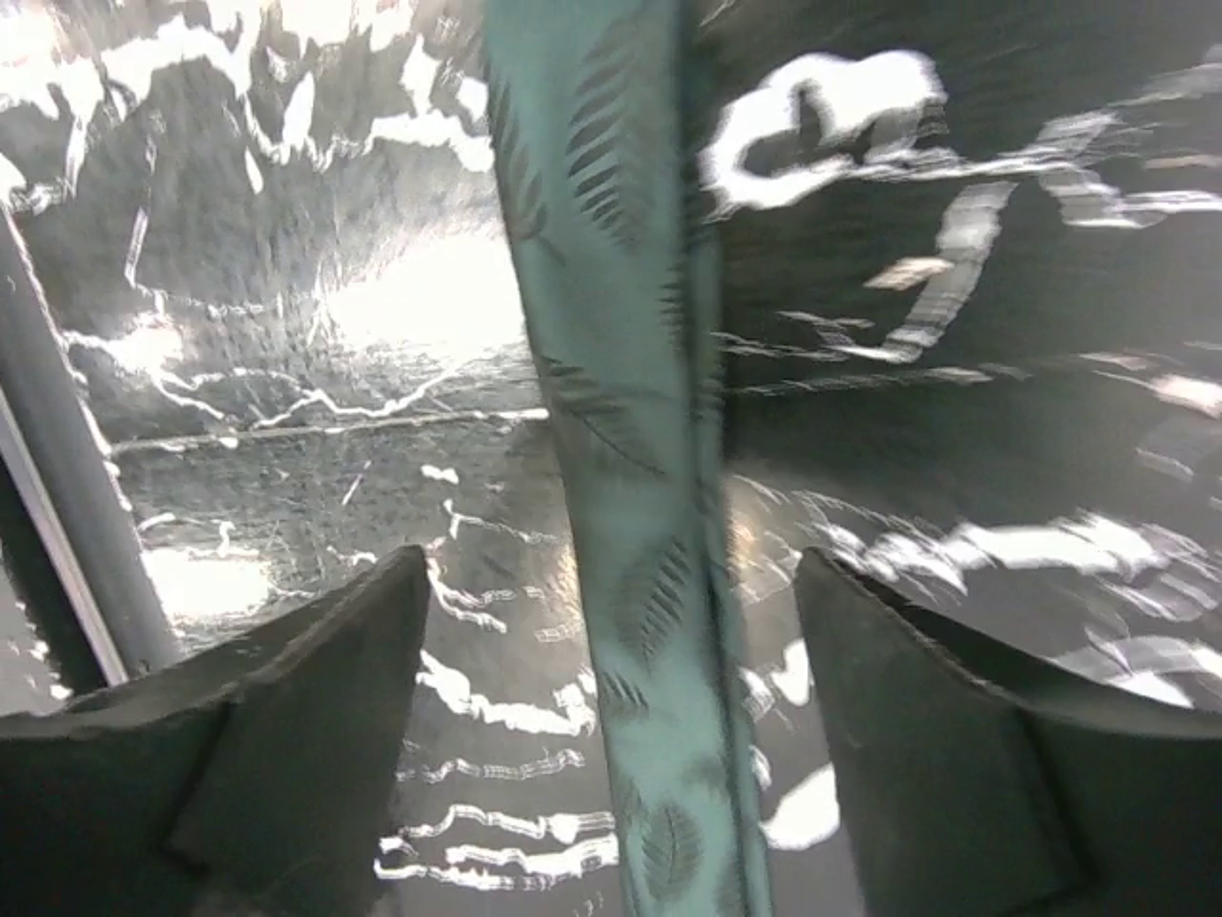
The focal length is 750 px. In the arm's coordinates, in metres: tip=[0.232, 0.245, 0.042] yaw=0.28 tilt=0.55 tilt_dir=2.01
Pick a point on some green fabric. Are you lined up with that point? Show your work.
Green fabric: at (625, 253)
Spot straight below the gripper: (621, 517)
Error right in the picture ≈ 0.002 m
Error up in the picture ≈ 0.059 m
Picture right, in the arm's axes = (cos(yaw), sin(yaw)) = (cos(0.28), sin(0.28)) = (0.961, 0.276)
Picture up, in the arm's axes = (-sin(yaw), cos(yaw)) = (-0.276, 0.961)
Move = error right * picture right + error up * picture up = 0.002 * (0.961, 0.276) + 0.059 * (-0.276, 0.961) = (-0.014, 0.057) m
Target = tip + move = (0.232, 0.245) + (-0.014, 0.057) = (0.218, 0.302) m
Distance to move = sqrt((-0.014)^2 + 0.057^2) = 0.059 m
Lined up (within 0.02 m)? 0.059 >= 0.02, so no
